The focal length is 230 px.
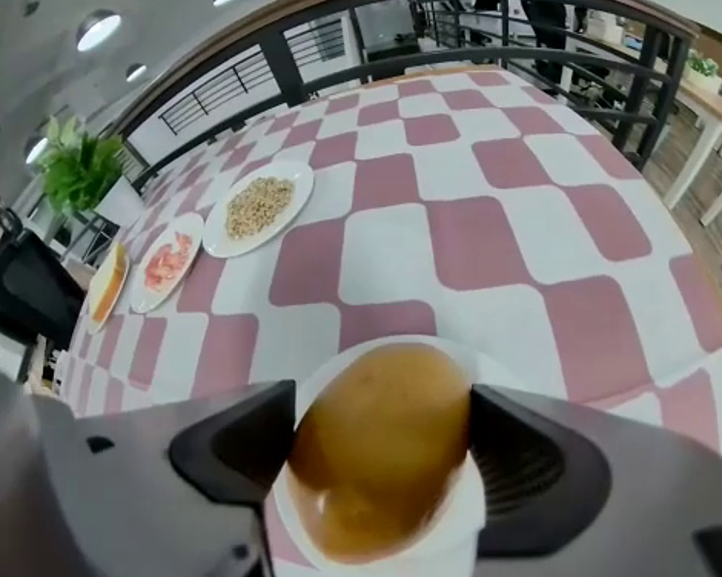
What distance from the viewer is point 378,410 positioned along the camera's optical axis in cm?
8.7

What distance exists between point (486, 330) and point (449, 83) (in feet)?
1.389

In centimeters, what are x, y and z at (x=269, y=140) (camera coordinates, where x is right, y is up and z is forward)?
(-16.9, 26.3, 35.5)

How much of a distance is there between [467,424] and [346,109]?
44.6 centimetres

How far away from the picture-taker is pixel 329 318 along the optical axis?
16.1 cm

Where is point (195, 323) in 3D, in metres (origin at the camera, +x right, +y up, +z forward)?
(-0.162, -0.035, 0.202)

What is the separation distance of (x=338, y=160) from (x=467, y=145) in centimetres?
15.0

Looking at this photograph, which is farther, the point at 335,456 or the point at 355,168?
the point at 355,168

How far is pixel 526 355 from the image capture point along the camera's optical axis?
112mm

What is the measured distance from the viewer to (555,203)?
0.474 feet

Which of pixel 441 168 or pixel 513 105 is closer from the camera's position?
pixel 441 168

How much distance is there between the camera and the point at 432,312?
0.464 ft

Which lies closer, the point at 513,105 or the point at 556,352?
the point at 556,352

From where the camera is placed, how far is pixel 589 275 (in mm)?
114

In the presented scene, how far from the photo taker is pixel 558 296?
118 mm

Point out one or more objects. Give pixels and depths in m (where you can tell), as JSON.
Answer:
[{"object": "white plate", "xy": [397, 571]}, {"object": "golden-brown bun", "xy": [381, 448], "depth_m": 0.078}]

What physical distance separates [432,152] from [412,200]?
7.7cm

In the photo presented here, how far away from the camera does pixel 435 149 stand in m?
0.213
